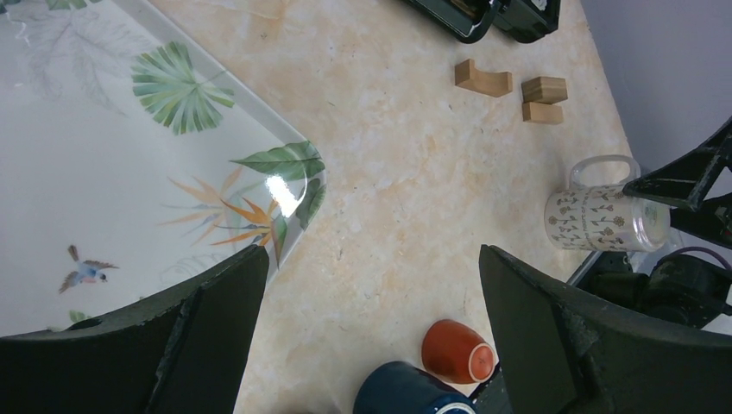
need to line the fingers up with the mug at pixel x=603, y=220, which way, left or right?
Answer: right
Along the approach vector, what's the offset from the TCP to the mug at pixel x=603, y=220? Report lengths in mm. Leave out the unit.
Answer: 205
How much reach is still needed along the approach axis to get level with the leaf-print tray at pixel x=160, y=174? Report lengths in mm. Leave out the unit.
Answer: 116
